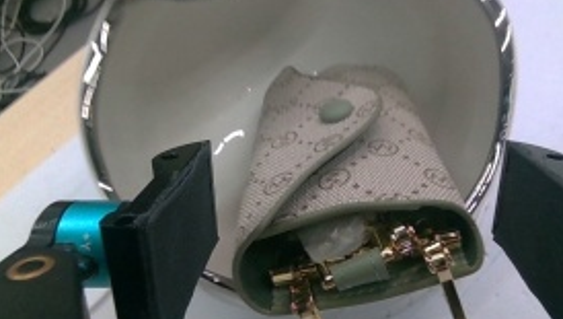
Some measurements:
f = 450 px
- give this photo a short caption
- patterned key pouch in a shiny-rimmed bowl
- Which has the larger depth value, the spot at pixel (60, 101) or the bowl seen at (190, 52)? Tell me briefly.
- The spot at pixel (60, 101) is farther.
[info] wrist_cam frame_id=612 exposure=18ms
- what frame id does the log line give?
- 612
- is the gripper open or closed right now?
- it's open, with the jaws wide apart.
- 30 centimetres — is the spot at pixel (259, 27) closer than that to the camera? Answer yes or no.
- Yes.
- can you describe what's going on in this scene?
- a greyish patterned pouch with green trim and a snap flap is sitting in a pale bowl with a shiny metallic rim, with gold-coloured metal hardware showing at its open end. two black gripper jaws reach in from either side, and there's a bright teal part at the left. some tangled cables are visible in the top left corner.
